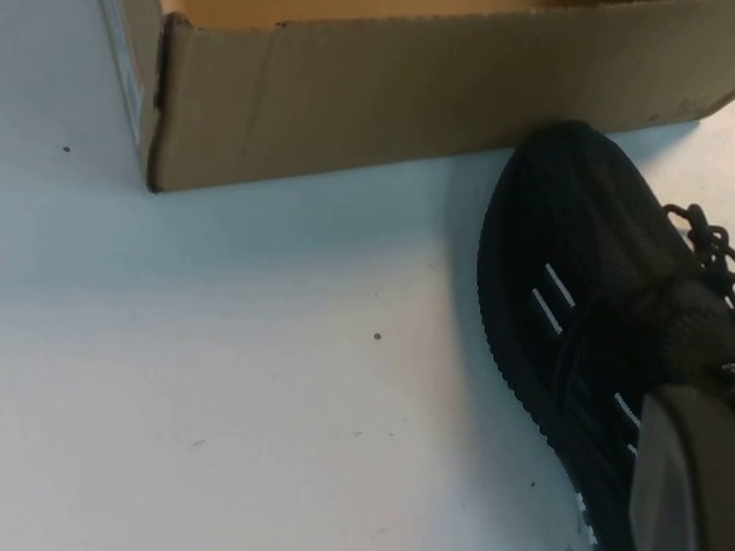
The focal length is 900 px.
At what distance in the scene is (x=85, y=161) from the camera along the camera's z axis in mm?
404

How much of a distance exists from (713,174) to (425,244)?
17.9 cm

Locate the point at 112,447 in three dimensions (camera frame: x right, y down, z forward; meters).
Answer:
(-0.101, 0.069, 0.362)

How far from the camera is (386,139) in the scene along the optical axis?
413mm

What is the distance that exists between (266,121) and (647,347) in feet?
0.589

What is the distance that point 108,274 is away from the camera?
388 mm

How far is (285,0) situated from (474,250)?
16.0 centimetres

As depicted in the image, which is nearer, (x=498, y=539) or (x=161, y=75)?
(x=161, y=75)

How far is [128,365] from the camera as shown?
0.376 m

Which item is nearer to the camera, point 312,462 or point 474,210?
point 312,462

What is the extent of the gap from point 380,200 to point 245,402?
12.0 centimetres

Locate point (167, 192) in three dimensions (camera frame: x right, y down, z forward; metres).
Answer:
(-0.090, -0.037, 0.409)

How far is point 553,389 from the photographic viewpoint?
39.0 cm

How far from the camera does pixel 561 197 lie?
0.418 m

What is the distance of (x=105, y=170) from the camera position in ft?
1.330

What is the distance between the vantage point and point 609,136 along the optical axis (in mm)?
491

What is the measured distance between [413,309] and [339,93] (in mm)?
113

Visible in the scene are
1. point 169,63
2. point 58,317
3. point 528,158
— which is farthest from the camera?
point 528,158

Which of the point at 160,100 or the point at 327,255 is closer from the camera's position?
the point at 160,100

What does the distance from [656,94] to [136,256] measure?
0.266 m

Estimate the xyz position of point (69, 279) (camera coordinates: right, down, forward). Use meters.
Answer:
(-0.125, 0.002, 0.383)

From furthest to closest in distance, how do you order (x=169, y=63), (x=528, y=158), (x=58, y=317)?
1. (x=528, y=158)
2. (x=58, y=317)
3. (x=169, y=63)

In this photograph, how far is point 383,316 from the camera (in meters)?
0.414
